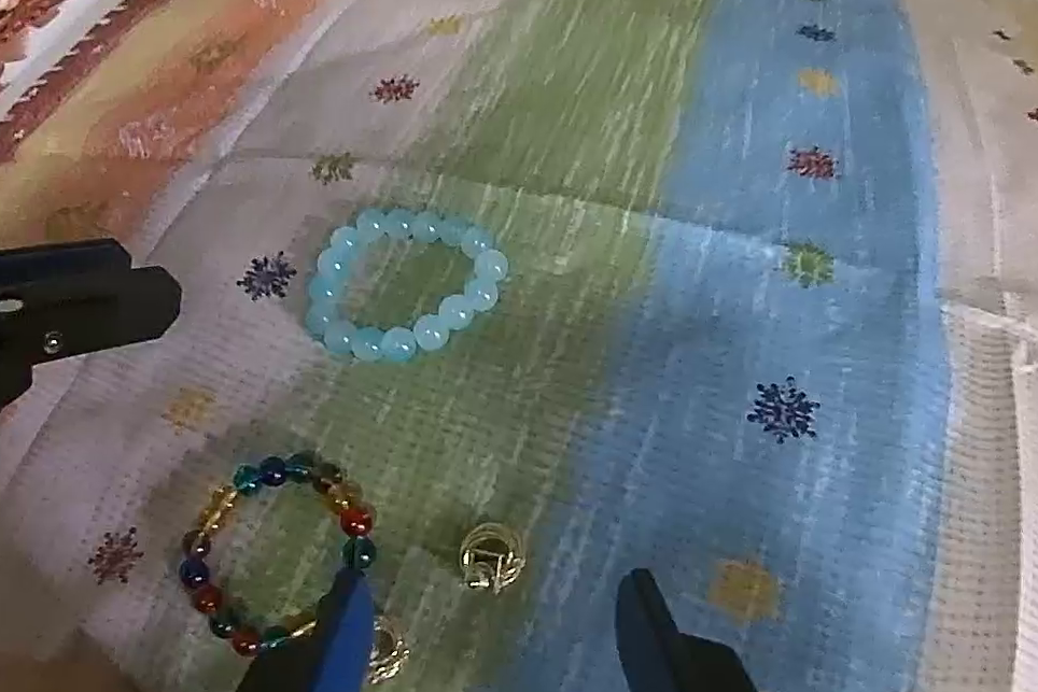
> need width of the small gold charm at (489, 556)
Close to 0.8 inches.
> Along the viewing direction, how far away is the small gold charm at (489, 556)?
The camera is 7.3 inches from the small gold charm at (489, 556).
